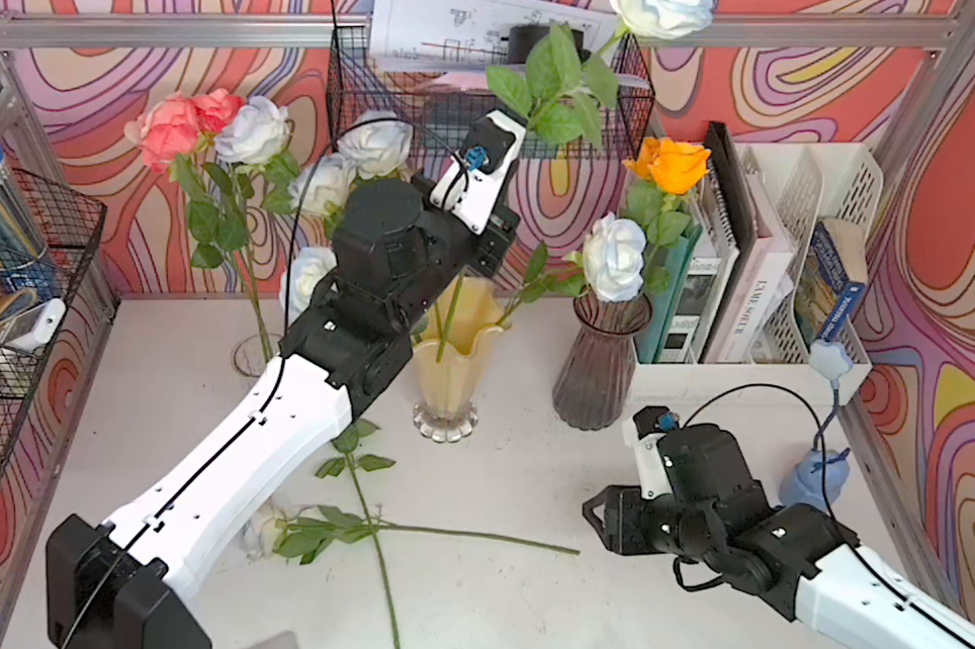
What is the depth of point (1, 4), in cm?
89.4
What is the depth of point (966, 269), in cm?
91.5
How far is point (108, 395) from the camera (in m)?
1.179
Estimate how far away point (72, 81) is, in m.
0.970
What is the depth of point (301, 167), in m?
0.794
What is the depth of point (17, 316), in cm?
77.0
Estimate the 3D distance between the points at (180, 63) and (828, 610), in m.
0.940
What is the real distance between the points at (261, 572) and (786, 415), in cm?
62.3
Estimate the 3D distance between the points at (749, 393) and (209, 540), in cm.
52.7
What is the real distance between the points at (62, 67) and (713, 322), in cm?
90.8
